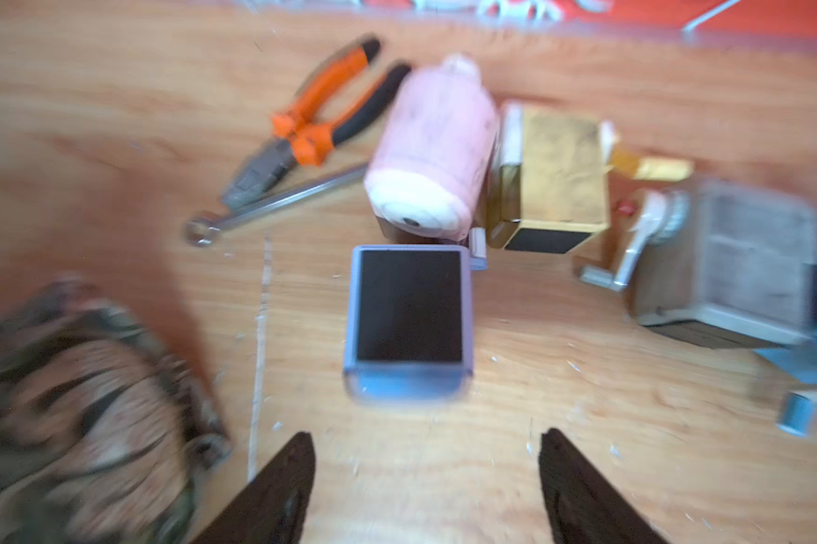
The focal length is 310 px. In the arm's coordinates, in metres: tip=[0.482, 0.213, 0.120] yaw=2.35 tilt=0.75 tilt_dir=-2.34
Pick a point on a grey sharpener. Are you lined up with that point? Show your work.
Grey sharpener: at (408, 332)
Going straight down, the gripper lands at: (433, 407)
Offset right in the image ≈ -0.010 m
Offset up in the image ≈ 0.035 m
Image right, in the arm's axes = (cos(yaw), sin(yaw)) = (cos(2.35), sin(2.35)) = (-0.703, 0.711)
Image up, in the arm's axes = (-sin(yaw), cos(yaw)) = (-0.711, -0.703)
Move = offset right × image right + offset up × image up = -0.010 × (-0.703, 0.711) + 0.035 × (-0.711, -0.703) = (-0.018, -0.032) m
New position = tip + move = (0.482, 0.213) + (-0.018, -0.032) = (0.464, 0.181) m
Length of the move = √((-0.018)² + (-0.032)²) = 0.037 m
Lined up (within 0.02 m)? 0.037 ≥ 0.02, so no
